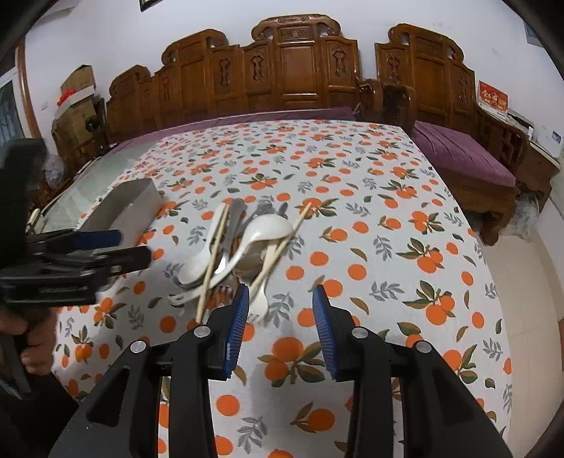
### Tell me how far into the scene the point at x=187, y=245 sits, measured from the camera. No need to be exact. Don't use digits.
twenty-eight centimetres

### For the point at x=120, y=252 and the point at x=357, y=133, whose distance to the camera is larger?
the point at x=357, y=133

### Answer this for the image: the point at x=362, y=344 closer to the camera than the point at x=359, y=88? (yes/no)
yes

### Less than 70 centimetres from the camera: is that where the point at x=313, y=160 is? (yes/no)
yes

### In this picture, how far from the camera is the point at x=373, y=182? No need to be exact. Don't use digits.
thirty-three centimetres

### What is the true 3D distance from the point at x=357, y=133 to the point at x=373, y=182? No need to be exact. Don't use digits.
twenty-five centimetres

